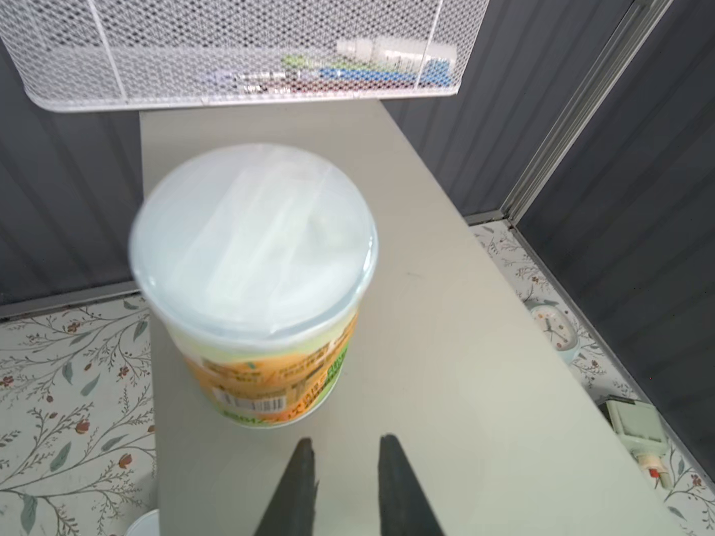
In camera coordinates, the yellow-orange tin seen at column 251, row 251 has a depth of 0.097 metres.
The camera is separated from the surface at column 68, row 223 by 0.463 metres.
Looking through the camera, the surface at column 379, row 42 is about 0.303 metres away.
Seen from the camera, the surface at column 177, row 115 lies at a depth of 0.266 metres.
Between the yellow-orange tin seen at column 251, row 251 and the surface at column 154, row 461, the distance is 0.466 metres.
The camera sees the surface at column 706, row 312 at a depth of 0.550 metres.
